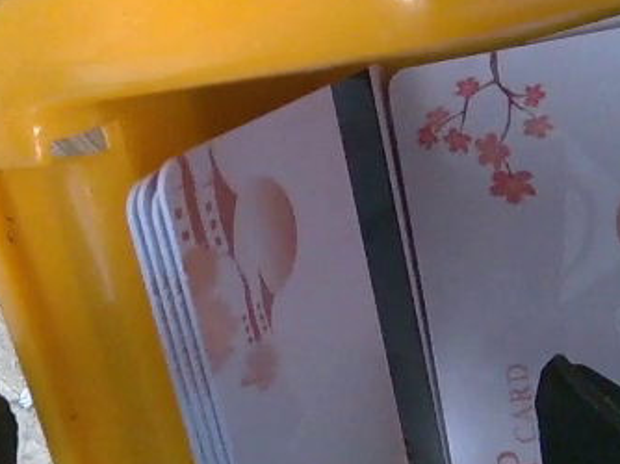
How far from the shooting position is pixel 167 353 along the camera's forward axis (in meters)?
0.063

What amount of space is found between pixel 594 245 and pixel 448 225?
21 millimetres

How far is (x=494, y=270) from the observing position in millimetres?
104

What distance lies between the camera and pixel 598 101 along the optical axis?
0.096 metres

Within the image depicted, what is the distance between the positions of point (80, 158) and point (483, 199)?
0.194 ft

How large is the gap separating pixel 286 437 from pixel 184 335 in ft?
0.059

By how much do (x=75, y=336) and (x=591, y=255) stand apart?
0.070 meters

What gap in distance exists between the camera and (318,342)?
79 mm

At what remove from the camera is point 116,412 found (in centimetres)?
7.0

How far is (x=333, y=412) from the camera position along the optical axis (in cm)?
8.2

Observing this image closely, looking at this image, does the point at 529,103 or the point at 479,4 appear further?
the point at 529,103

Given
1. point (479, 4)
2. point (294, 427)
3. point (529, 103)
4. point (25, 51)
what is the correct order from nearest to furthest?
1. point (479, 4)
2. point (25, 51)
3. point (294, 427)
4. point (529, 103)

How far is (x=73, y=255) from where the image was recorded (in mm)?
65

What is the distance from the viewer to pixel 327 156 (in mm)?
83

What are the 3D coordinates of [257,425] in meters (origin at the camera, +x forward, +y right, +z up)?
(0.069, -0.005, -0.018)

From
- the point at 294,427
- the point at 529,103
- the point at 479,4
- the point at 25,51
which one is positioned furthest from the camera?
the point at 529,103

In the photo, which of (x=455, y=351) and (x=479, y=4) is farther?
(x=455, y=351)

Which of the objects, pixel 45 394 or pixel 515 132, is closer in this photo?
pixel 45 394

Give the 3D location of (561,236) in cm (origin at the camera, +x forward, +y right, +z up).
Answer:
(10.2, 3.5, 0.0)

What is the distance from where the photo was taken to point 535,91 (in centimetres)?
9.6

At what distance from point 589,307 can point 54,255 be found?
7.5cm

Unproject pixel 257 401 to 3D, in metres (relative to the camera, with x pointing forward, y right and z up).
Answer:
(0.069, -0.005, -0.016)

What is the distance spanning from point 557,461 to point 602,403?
1.9 centimetres
